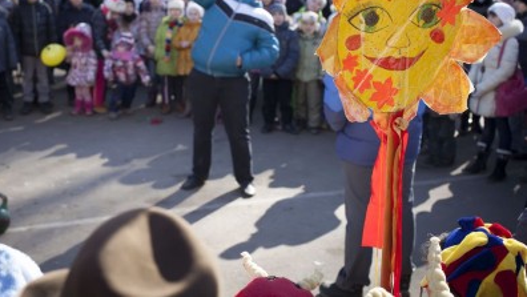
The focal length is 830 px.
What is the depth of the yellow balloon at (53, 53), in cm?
1018.0
